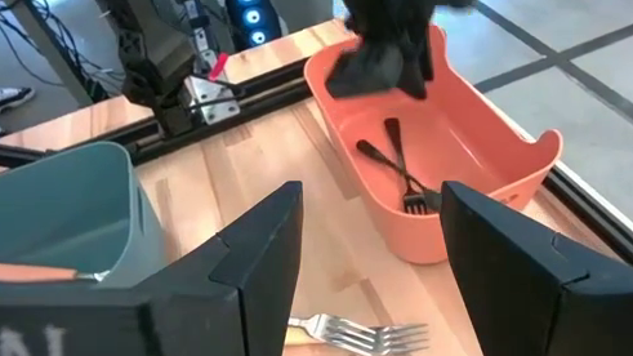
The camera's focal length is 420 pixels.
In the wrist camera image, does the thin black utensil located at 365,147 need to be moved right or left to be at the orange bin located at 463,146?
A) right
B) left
A
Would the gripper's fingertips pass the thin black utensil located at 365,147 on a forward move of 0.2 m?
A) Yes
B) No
B
